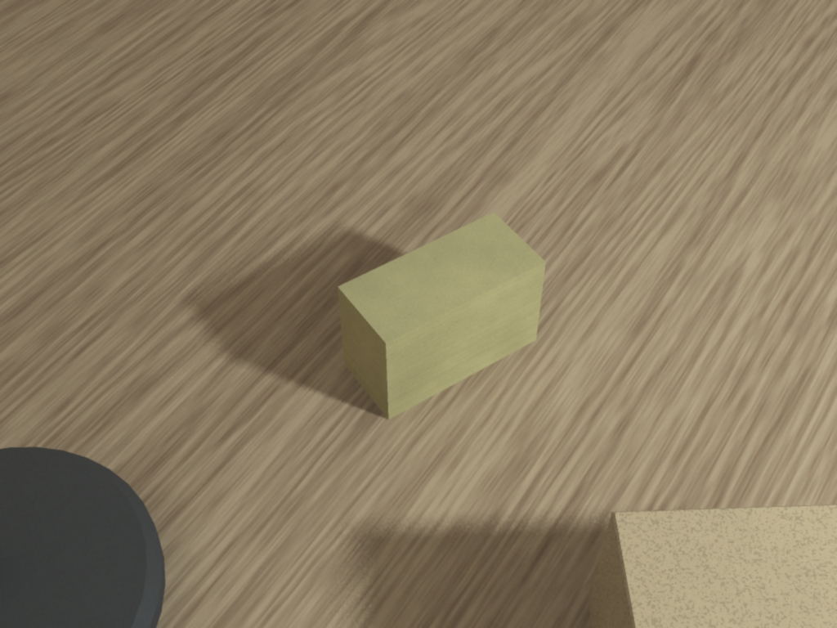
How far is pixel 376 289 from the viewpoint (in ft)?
1.572

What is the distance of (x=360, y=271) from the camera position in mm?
562

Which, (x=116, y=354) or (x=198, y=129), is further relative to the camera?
(x=198, y=129)

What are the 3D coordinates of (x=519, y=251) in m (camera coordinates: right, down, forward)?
(0.046, -0.029, 0.495)

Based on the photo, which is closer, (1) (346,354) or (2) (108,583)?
(2) (108,583)

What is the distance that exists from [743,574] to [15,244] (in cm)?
40.6

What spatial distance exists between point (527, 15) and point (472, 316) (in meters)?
0.310

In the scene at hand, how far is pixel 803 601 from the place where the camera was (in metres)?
0.361

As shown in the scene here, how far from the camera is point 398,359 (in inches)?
18.59

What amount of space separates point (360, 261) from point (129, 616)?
22.3cm

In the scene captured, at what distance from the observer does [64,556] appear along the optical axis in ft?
1.423

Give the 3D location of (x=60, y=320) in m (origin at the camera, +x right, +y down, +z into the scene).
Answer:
(-0.179, 0.003, 0.540)

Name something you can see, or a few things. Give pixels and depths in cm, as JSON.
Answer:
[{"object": "block", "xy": [440, 313], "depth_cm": 47.0}]

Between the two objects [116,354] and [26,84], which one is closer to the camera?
[116,354]

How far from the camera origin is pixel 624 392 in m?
0.510

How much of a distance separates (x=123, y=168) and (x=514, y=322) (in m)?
0.254

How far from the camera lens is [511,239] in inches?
19.67

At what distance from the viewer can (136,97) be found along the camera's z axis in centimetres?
66.0
